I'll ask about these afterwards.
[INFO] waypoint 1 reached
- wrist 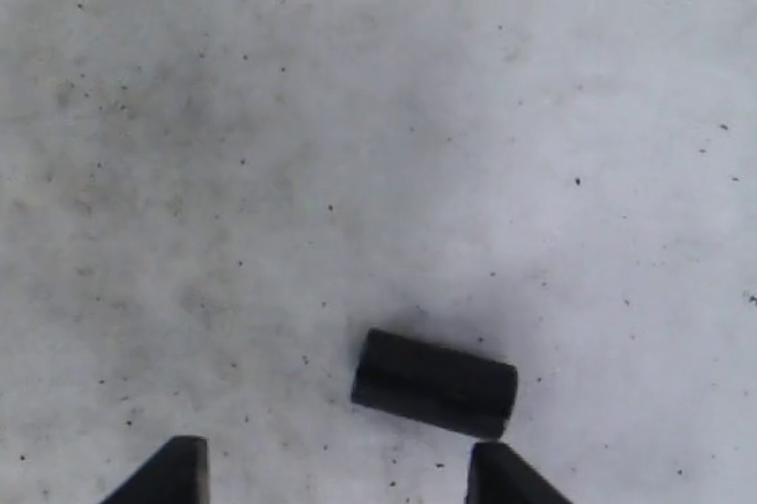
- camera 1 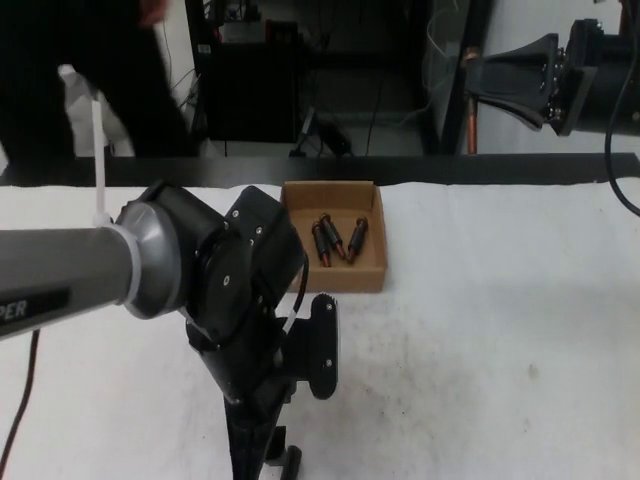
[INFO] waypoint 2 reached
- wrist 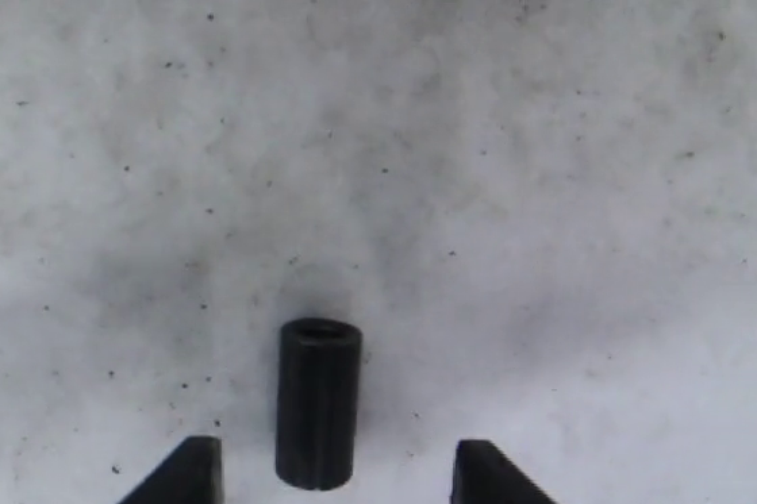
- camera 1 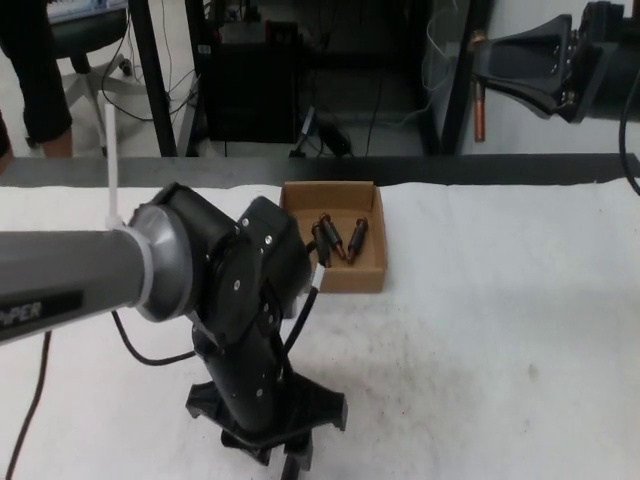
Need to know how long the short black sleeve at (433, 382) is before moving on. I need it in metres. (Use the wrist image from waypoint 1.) 0.034
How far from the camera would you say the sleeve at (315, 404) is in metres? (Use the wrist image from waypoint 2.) 0.142
